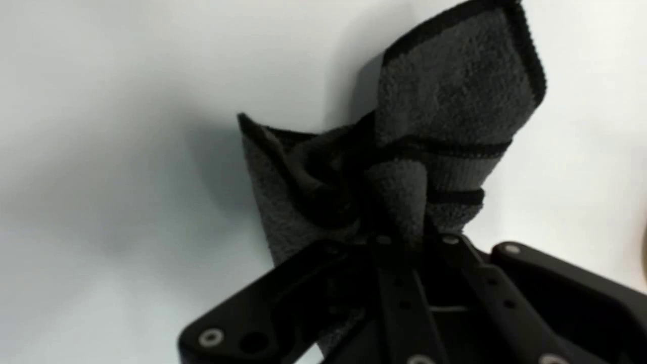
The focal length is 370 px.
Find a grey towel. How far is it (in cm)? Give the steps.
Location: (387, 175)
Endpoints: (261, 216), (543, 75)
Span in pixels = √((543 − 261)² + (216 − 75)²) = 315 px
Real span ≈ 12.0 cm
Depth = focal length × real span ÷ span in pixels = 370 × 12.0 ÷ 315 = 14.1 cm
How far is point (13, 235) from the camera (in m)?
0.165
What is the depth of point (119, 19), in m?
0.157
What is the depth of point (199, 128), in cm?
16.7
